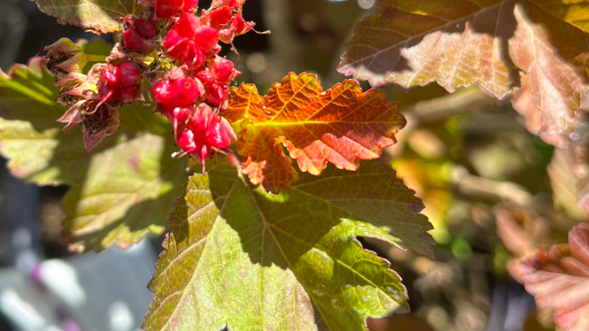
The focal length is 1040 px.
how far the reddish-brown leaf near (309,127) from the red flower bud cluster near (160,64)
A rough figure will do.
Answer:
3 centimeters
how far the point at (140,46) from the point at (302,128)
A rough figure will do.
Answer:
3 centimeters
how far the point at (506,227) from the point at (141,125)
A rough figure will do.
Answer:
11 centimeters
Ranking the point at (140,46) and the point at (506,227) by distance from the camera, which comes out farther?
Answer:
the point at (506,227)
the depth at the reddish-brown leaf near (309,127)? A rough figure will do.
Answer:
18 centimeters
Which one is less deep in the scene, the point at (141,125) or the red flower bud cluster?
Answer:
the red flower bud cluster
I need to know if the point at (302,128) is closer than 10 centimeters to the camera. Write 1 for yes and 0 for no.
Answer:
0
